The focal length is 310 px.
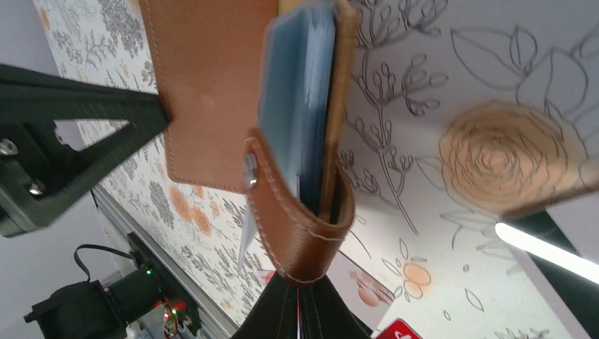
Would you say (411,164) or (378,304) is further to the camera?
(378,304)

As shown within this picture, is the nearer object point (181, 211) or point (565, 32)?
point (565, 32)

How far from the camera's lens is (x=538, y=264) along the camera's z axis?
0.343 feet

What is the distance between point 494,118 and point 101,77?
0.396 meters

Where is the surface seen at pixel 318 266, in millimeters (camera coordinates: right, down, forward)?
(4, 22, 71)

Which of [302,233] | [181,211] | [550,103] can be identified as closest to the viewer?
[302,233]

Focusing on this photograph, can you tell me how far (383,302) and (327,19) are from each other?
14.6 cm

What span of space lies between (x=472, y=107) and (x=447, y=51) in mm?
20

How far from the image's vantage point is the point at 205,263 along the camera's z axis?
13.11 inches

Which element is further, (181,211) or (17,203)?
(181,211)

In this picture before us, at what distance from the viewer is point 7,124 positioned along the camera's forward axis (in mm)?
127

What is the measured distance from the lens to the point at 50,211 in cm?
14.0

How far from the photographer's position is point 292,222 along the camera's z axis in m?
0.067

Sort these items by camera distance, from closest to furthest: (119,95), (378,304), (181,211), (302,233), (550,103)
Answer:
(302,233), (550,103), (119,95), (378,304), (181,211)

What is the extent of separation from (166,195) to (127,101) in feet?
0.719

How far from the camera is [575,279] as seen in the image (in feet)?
0.324

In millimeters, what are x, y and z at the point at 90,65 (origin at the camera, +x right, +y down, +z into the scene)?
(-249, -124, 365)

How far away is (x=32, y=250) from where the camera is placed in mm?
605

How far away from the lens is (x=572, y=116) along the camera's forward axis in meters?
0.086

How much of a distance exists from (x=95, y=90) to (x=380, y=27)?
0.423 ft

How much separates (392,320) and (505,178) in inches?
3.94

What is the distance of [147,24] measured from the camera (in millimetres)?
132

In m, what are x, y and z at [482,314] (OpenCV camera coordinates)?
(0.075, 0.060, 0.127)
